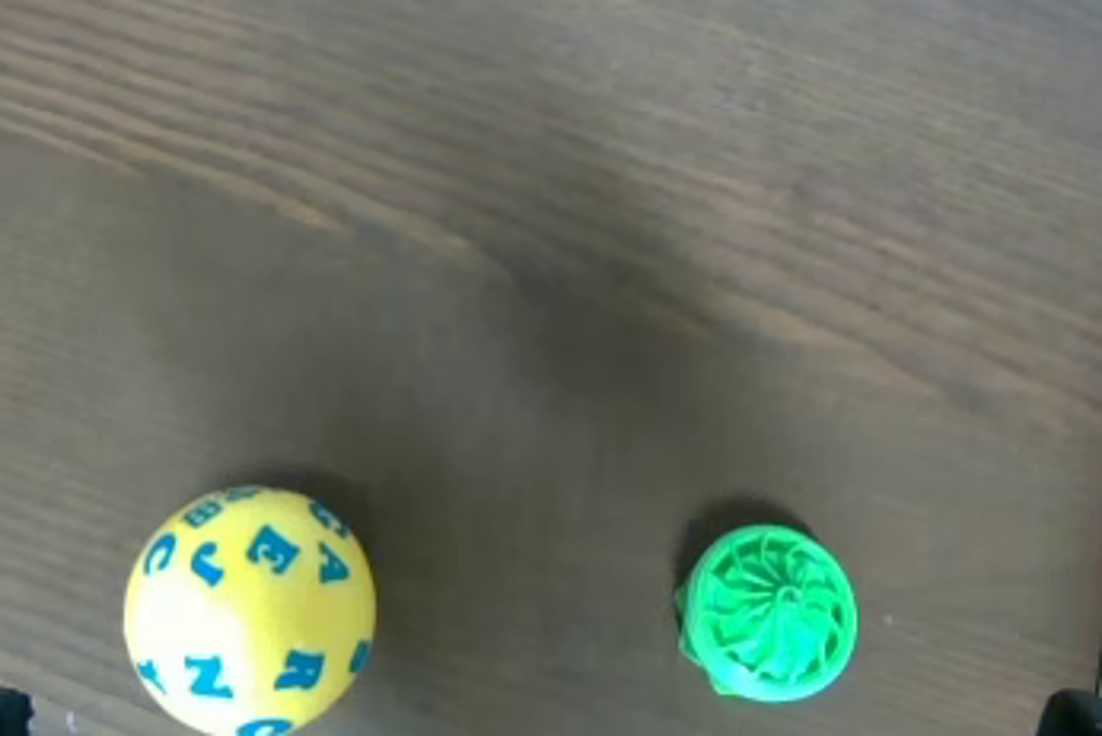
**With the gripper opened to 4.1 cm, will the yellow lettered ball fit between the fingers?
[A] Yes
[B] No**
B

